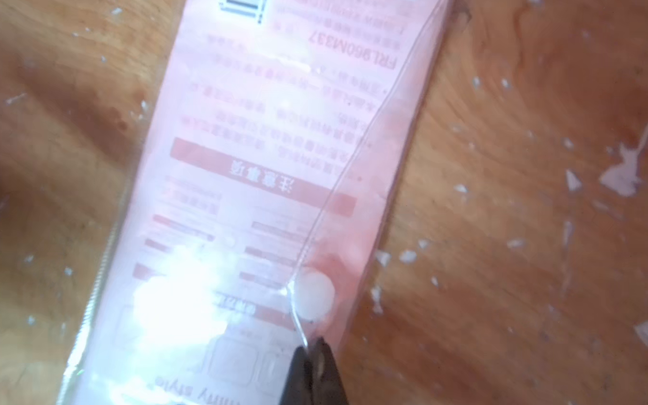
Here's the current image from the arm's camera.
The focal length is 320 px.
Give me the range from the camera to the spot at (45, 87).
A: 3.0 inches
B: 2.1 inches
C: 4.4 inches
C
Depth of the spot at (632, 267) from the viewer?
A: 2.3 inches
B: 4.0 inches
B
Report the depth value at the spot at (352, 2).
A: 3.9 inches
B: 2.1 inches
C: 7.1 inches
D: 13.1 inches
A
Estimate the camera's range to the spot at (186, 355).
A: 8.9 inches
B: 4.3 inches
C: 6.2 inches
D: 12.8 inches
B
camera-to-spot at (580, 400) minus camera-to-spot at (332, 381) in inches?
0.9 inches
